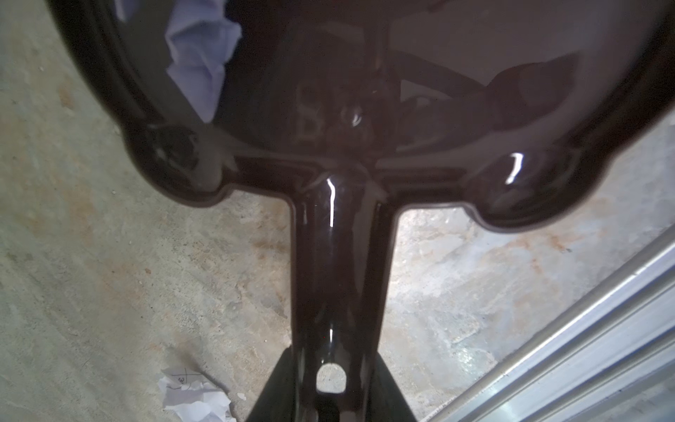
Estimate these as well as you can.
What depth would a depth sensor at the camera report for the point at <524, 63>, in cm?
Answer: About 8.1 centimetres from the camera.
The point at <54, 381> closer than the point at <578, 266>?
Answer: No.
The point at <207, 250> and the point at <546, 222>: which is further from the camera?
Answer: That would be the point at <207, 250>.
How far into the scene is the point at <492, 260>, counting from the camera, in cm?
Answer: Estimated at 11.3 centimetres.
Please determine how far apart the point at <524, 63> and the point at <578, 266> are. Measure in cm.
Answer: That's roughly 9.0 centimetres.
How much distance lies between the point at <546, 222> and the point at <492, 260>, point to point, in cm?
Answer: Around 2.6 centimetres.
